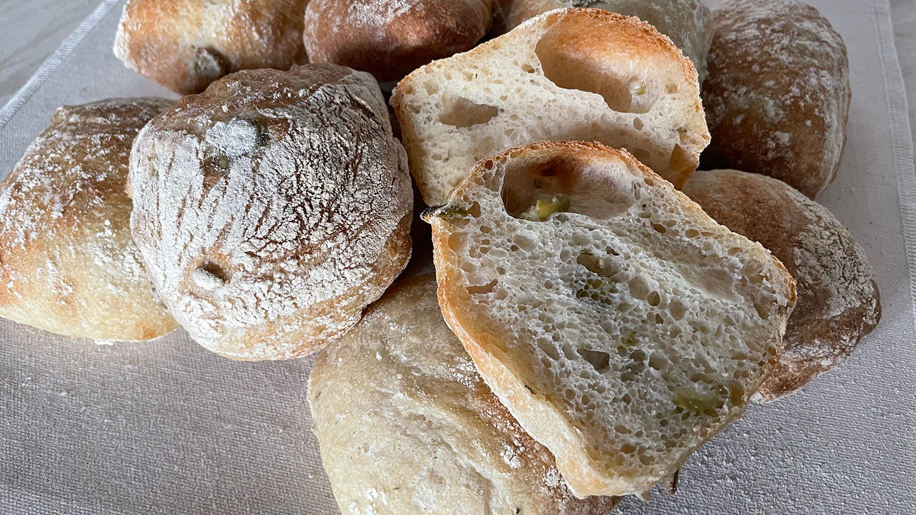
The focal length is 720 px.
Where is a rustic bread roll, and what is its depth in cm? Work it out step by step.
Location: (605, 310)
Edge pixels: (465, 178), (726, 423)
Apparent size = √((726 - 465)² + (423 - 178)²) = 358 px
Real size ≈ 9.0 cm
Distance = focal length × real size / apparent size = 720 × 9.0 / 358 = 18.1 cm
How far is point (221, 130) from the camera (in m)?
0.200
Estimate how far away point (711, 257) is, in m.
0.191
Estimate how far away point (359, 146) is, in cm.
20.6
